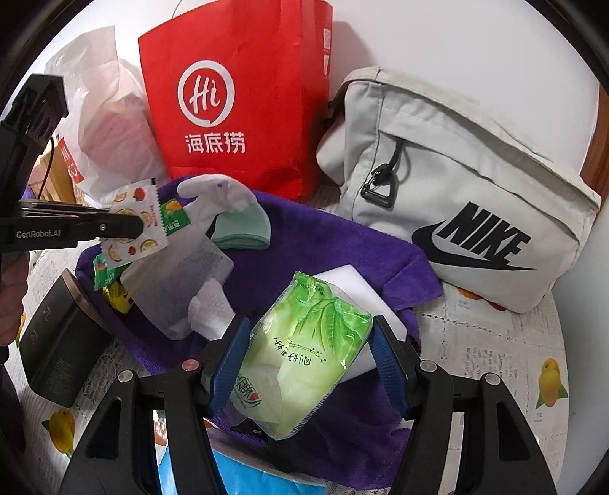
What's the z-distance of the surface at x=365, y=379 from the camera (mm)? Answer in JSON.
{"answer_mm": 138}

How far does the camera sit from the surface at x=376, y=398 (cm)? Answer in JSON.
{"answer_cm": 12.4}

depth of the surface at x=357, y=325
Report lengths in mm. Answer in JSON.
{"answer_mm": 103}

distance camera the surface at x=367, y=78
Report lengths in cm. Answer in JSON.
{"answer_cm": 15.1}

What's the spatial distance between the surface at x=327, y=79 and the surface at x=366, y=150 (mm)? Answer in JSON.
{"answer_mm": 133}

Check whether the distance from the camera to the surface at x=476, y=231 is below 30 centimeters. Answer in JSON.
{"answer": true}

